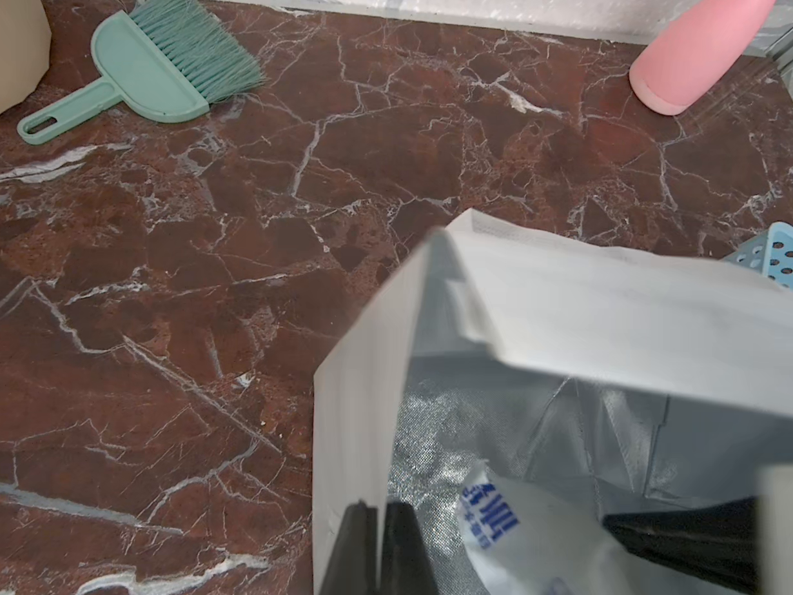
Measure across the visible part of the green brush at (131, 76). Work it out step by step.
Actual size ≈ 19.2 cm
Endpoints: (20, 134), (223, 29)
Size in pixels = √((223 - 20)² + (134 - 29)²) = 229 px
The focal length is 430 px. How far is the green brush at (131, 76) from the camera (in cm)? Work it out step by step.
Distance from the camera = focal length × actual size / size in pixels = 430 × 19.2 / 229 = 36.1 cm
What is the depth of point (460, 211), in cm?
42.0
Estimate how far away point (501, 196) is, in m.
0.436
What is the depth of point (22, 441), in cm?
28.3
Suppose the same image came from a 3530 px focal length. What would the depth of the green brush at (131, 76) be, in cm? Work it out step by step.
Distance from the camera = focal length × actual size / size in pixels = 3530 × 19.2 / 229 = 296.0 cm
